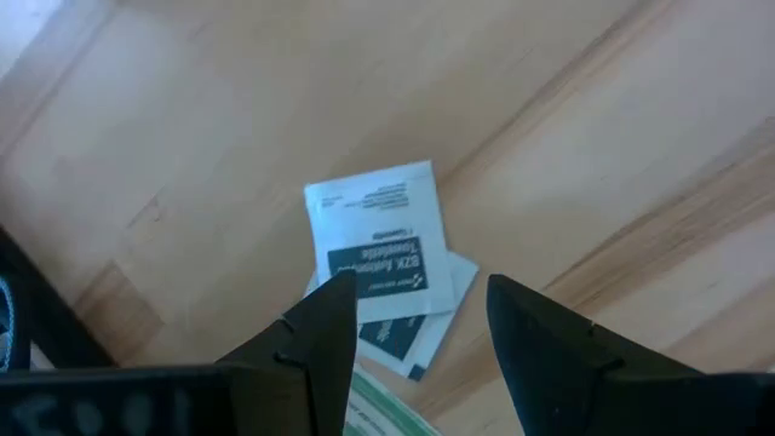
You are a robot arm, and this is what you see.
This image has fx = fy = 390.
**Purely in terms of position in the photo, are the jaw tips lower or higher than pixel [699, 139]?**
In the photo, the jaw tips appear lower than pixel [699, 139].

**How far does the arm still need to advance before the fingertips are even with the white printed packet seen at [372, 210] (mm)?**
Something like 48 millimetres.

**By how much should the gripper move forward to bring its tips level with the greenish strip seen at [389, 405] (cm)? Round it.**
About 3 centimetres along the axis.

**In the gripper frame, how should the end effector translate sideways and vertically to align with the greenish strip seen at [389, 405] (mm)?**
Go 11 millimetres left and 70 millimetres down.

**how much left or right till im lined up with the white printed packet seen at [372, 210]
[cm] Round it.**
Roughly 2 centimetres left.

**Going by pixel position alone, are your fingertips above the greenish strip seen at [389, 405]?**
Yes.

